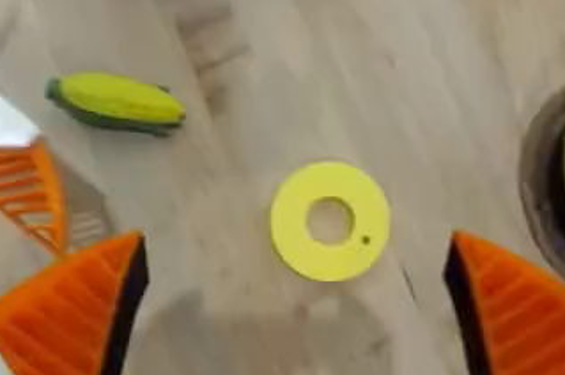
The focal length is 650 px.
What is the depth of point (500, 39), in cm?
52.5
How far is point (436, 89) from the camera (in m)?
0.51
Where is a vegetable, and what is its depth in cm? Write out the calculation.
Location: (116, 99)
Opposite edges: (46, 90), (184, 113)
Span in the image = √((184 − 46)² + (113 − 90)²) = 140 px
Physical span ≈ 9.5 cm
Depth = focal length × physical span / span in the image = 650 × 9.5 / 140 = 44.1 cm
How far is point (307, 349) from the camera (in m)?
0.47
